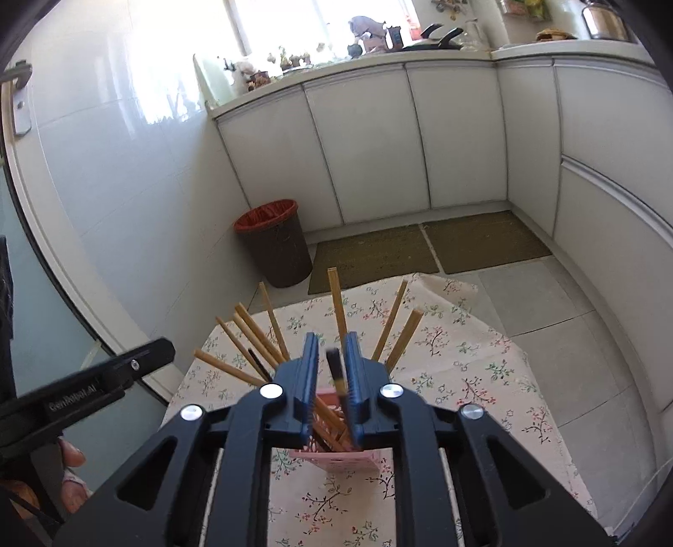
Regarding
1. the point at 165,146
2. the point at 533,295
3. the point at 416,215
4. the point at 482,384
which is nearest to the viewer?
the point at 482,384

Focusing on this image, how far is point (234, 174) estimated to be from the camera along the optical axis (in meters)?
1.03

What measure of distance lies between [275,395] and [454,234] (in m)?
1.12

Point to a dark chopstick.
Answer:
[335,370]

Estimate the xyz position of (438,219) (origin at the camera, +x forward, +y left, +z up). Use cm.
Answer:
(115.0, -48.4, 25.6)

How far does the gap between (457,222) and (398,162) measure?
396mm

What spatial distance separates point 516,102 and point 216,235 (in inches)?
49.58

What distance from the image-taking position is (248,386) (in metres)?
0.39

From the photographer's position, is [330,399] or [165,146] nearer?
[330,399]

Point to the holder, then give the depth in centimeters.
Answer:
(336, 461), 20.1 centimeters

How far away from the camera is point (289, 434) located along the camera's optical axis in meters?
0.06

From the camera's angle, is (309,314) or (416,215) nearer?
(309,314)

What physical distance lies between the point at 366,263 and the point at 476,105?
0.83m

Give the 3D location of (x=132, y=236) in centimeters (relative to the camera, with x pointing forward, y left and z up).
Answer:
(49.7, 50.7, 9.3)

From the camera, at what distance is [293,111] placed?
87.3cm

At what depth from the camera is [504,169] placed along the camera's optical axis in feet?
3.05

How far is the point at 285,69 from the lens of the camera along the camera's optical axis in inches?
46.60

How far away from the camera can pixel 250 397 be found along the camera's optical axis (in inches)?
2.85

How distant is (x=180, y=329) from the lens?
625 mm
